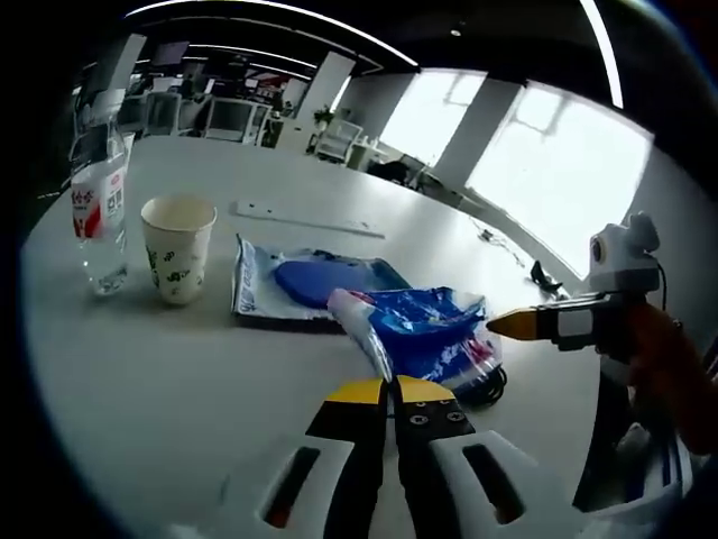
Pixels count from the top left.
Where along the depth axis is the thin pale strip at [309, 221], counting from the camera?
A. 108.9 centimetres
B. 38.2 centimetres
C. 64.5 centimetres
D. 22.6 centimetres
B
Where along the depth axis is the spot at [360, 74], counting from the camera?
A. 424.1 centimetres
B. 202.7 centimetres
A
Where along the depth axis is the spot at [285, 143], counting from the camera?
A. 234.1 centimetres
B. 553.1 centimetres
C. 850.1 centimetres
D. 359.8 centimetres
A
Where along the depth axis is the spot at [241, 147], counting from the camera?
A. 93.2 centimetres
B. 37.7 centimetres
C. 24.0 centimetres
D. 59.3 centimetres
D
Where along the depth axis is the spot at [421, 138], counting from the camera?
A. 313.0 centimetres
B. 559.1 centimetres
A
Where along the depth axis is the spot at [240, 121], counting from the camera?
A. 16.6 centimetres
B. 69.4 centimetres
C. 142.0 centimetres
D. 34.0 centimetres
C
